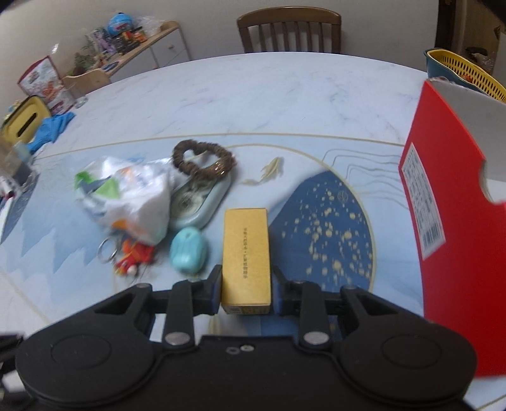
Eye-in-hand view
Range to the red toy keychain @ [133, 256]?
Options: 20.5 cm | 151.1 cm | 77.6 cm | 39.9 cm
20.5 cm
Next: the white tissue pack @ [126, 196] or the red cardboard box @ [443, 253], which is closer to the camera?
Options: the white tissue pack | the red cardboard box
the red cardboard box
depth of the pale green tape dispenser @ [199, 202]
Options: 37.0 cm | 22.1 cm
22.1 cm
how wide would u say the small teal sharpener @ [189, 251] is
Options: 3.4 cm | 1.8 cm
3.4 cm
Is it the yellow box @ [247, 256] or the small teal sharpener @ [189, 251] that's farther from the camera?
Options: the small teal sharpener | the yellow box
the small teal sharpener
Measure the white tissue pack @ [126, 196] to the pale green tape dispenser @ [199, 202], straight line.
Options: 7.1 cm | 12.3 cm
7.1 cm
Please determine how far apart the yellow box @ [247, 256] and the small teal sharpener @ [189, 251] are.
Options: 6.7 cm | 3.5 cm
6.7 cm
